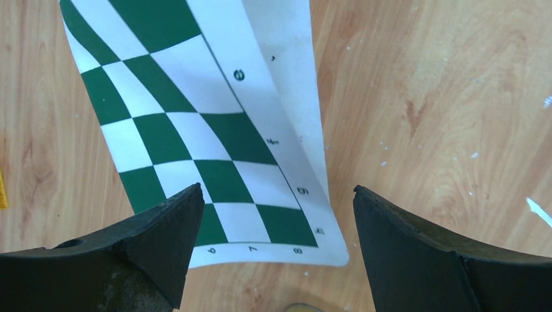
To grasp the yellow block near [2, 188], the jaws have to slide left.
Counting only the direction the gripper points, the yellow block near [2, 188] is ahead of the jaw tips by 10 centimetres.
